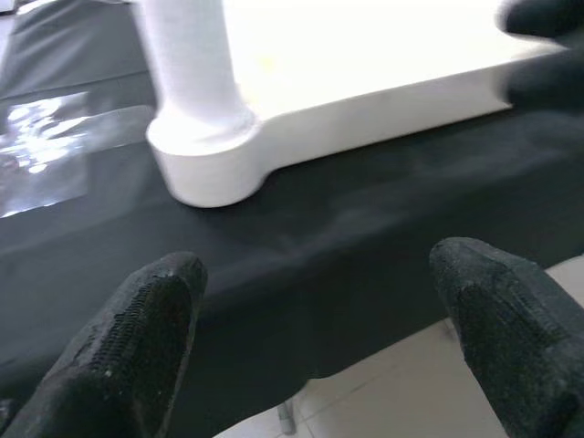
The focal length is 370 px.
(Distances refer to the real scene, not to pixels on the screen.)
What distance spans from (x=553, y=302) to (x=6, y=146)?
0.322 metres

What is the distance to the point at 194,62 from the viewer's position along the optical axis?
176mm

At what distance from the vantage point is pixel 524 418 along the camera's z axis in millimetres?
65

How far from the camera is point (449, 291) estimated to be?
88 mm

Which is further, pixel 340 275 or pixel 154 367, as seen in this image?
pixel 340 275

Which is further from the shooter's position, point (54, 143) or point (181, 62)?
point (54, 143)

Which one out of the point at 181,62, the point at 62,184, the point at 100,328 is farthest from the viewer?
the point at 62,184

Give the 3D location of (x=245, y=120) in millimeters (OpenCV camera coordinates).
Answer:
(-27, -53, 204)

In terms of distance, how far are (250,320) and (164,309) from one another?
0.117m

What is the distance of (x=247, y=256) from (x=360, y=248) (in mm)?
61

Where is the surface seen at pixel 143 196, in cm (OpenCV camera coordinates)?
(-8.9, -1.2, 21.8)

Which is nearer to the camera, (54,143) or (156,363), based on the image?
(156,363)

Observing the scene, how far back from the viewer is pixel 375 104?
23.7cm

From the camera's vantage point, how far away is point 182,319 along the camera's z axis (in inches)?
3.24

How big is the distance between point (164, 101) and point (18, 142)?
145 millimetres

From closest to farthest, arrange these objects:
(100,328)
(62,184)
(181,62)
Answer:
(100,328) < (181,62) < (62,184)

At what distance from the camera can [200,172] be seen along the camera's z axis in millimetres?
202

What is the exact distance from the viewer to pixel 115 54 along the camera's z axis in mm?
381

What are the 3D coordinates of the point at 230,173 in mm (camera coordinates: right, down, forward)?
(-36, -24, 206)

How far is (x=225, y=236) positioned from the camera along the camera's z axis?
201mm

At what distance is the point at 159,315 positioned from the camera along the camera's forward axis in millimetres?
74

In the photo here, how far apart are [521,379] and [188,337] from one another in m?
0.067

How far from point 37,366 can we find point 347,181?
18.1 cm
